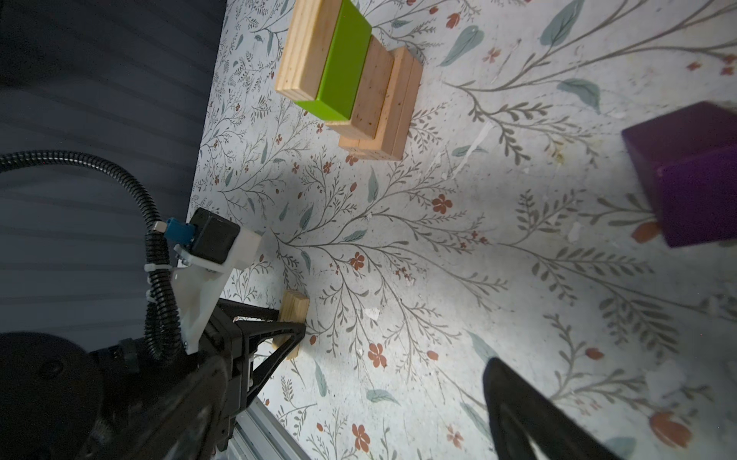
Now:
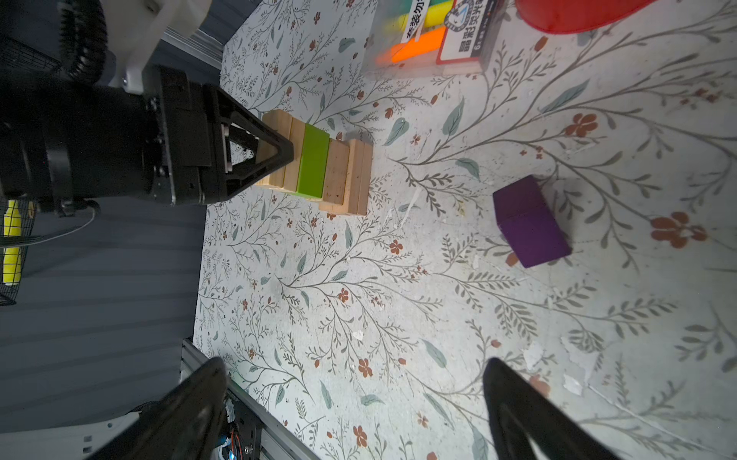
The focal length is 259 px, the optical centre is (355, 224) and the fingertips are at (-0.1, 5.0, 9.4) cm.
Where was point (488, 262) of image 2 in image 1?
[597, 233]
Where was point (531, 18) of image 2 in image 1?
out of view
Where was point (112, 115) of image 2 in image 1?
out of view
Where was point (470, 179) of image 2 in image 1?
[580, 110]
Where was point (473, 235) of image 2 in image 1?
[576, 193]
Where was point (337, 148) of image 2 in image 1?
[379, 53]
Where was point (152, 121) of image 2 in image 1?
out of view
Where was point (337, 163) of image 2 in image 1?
[375, 76]
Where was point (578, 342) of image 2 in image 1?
out of view
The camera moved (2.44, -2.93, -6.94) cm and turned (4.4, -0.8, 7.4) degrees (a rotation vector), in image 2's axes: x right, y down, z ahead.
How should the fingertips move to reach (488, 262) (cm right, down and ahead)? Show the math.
In image 1: (597, 233)
Lens distortion: small
Without the rotation = (597, 233) rotated by (-4.4, 0.8, -7.4) degrees = (605, 221)
Parallax in x = 605 - 488 = 117 px
Pixels from centre = 605 - 355 = 250 px
Depth = (focal length × move right - pixels from centre × move ahead) / parallax = (259 × 2.44 - 250 × (-6.94)) / 117 = (631.96 - (-1735)) / 117 = 2366.96 / 117 = 20.2 cm
Right of the camera ≈ 10.4 cm
Down from the camera ≈ 2.8 cm
From the fingertips = (right, down, depth) - fingertips = (10.4, 2.8, 20.2) - (-0.1, 5.0, 9.4) = (10.5, -2.2, 10.8) cm
If I closed now, would that point be between the fingertips? no
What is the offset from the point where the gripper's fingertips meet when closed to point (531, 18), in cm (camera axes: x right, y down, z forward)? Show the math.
In image 1: out of view, so can't triangulate
Estimated depth ≈ 19.1 cm
Right of the camera ≈ 13.0 cm
Down from the camera ≈ -14.3 cm
From the fingertips = (right, down, depth) - fingertips = (13.0, -14.3, 19.1) - (-0.1, 5.0, 9.4) = (13.1, -19.3, 9.7) cm
If I closed now, would that point be between the fingertips? no
